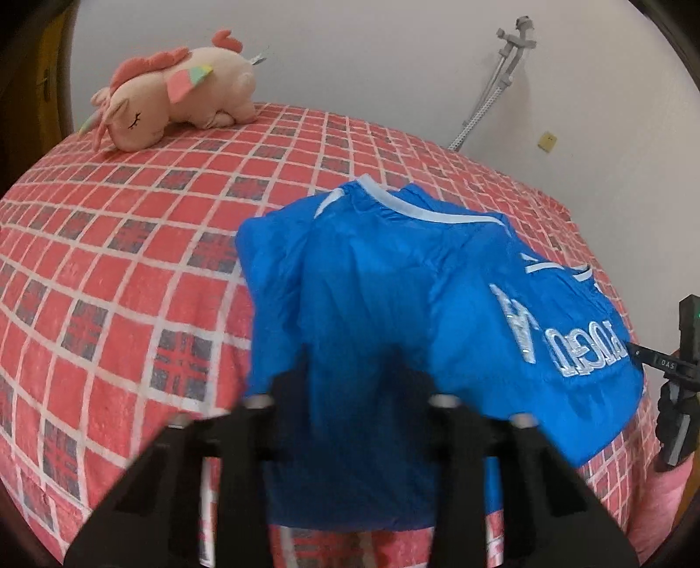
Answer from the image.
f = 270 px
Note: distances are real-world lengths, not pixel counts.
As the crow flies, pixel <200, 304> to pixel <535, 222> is 62 centimetres.
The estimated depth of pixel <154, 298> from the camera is 16 centimetres.
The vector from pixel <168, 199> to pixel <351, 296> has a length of 22 centimetres.
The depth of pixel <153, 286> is 17 centimetres.
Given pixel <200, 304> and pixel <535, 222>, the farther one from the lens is pixel <535, 222>.
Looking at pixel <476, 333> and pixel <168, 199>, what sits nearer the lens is pixel <476, 333>.
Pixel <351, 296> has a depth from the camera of 16 centimetres.
